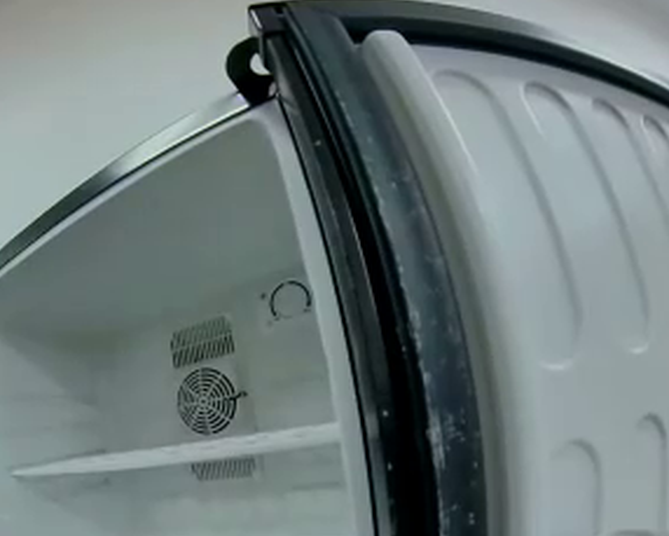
### Which of the spot at pixel (155, 228) and the spot at pixel (143, 495) is the camera farther from?
spot at pixel (143, 495)

### How far away from the viewer does the spot at pixel (253, 207) sit (cm)? Leave out the unit.
28.5

### Which of the two, the spot at pixel (204, 326) or the spot at pixel (279, 534), is further from the camera?
spot at pixel (204, 326)

### How far into the scene is the spot at pixel (54, 279), counting from the camera (cm)? Leave out the unit.
27.0

### What distance separates the spot at pixel (5, 499) from the camera (cm)? Leave out the unit.
19.4

### Distance, the spot at pixel (54, 279) to the spot at pixel (253, 207) (cm)? Leave out the unit.
19.7

### Determine the distance from the spot at pixel (143, 495) to the spot at pixel (5, 499). (Unit: cm) Leave out the unit.
19.2

### Can you measure the spot at pixel (279, 534) to the spot at pixel (204, 326) (cm)? Leave out the unit.
26.2

